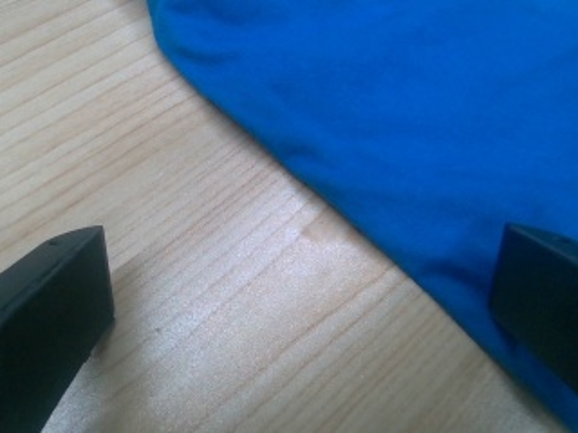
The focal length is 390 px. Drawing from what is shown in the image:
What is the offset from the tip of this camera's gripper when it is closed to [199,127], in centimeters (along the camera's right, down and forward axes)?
(-2.9, -3.5, 0.7)

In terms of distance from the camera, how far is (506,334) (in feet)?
0.297

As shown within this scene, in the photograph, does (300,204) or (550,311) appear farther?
(300,204)

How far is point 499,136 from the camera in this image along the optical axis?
11.0 cm

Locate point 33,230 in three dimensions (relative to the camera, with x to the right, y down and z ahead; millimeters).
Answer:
(-70, 4, 101)

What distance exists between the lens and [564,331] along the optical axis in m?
0.073

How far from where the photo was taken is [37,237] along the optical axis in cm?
10.1

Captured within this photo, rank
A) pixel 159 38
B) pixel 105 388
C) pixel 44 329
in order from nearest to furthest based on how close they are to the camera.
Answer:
pixel 44 329
pixel 105 388
pixel 159 38

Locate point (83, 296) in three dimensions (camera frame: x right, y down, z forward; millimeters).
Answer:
(-39, 15, 72)

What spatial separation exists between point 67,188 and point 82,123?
0.023 meters

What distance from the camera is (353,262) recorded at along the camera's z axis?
0.347 ft

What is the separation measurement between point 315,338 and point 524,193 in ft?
0.207

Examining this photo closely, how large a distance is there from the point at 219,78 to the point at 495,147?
79mm

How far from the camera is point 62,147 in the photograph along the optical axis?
11.3 centimetres

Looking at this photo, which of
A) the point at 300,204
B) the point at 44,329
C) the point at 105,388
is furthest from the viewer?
the point at 300,204

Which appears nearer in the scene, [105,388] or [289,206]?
[105,388]

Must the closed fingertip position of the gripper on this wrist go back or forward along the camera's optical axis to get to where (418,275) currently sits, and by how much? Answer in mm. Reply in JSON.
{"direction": "back", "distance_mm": 20}

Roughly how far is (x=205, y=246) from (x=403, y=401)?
6.1cm

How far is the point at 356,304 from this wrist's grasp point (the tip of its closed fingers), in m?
0.025

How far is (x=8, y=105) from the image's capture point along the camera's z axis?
0.118 m

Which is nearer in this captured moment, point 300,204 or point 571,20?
point 300,204

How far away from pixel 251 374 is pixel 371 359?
29mm

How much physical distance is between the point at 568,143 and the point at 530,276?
0.172 feet

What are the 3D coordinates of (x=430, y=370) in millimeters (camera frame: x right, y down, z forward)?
(33, 37, 95)

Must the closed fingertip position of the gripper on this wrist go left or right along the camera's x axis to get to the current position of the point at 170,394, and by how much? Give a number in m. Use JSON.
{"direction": "left", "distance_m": 0.028}

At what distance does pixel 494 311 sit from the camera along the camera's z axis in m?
0.089

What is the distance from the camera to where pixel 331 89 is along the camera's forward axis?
0.365ft
